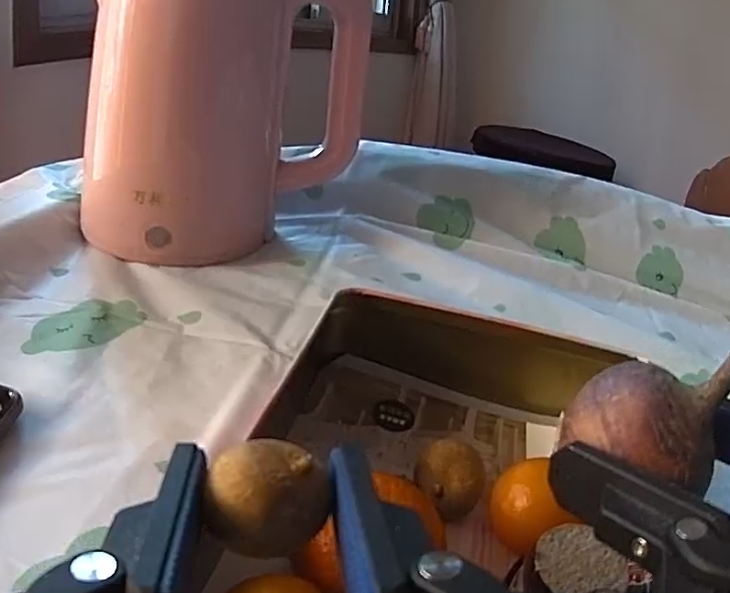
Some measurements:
Which is nearer in depth, the spot at <99, 400> or the spot at <662, 27>? The spot at <99, 400> is in front.
Is the distance from the camera to the spot at <52, 536> smaller than the distance from the camera to the spot at <246, 427>? Yes
Quick sanity check: the spot at <60, 280> more than 0.5 metres out from the camera? No
How far away does the spot at <519, 504> sit from the point where this was shot? It's roughly 0.170 metres from the lens.
Give me the direct distance from the spot at <519, 504> to the spot at <246, 427>. About 0.113 metres apart.
From where this photo was taken, how far away is the spot at <210, 400>? 0.231 metres or so.
I'm wondering how far the spot at <60, 280> is from the spot at <662, 27>. approx 2.568 metres
